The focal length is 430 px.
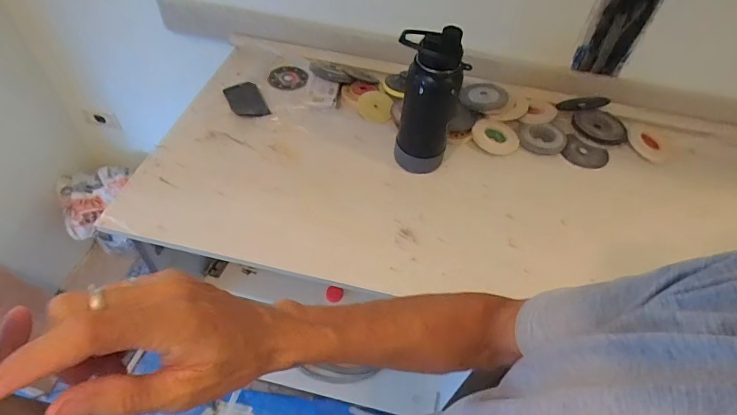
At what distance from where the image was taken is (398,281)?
0.66 metres

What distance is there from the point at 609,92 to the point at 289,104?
2.432ft

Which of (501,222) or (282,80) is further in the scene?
(282,80)

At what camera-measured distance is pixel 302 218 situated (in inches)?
28.47

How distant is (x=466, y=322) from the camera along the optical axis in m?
0.38

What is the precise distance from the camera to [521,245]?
721 millimetres

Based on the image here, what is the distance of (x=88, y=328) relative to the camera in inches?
7.76

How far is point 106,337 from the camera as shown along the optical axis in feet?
0.66

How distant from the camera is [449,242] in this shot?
0.71m

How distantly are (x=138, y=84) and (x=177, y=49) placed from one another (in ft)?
0.81

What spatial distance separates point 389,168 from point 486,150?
0.21 metres

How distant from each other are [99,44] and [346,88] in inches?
31.63

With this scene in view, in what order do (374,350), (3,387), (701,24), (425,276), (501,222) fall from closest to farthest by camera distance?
(3,387)
(374,350)
(425,276)
(501,222)
(701,24)

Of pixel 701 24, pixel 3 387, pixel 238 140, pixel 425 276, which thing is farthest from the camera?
pixel 701 24

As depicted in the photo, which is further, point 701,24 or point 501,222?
point 701,24

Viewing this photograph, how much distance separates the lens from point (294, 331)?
0.30m

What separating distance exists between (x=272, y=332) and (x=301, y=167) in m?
0.55

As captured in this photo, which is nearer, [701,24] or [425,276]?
[425,276]

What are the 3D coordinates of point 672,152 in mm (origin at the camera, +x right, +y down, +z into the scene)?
(666, -120, 933)

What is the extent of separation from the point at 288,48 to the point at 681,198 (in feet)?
2.91

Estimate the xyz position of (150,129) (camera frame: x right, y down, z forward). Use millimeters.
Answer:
(-755, -270, 1474)

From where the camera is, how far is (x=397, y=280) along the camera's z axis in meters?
0.66

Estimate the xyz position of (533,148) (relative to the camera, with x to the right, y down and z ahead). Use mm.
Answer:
(342, -122, 884)
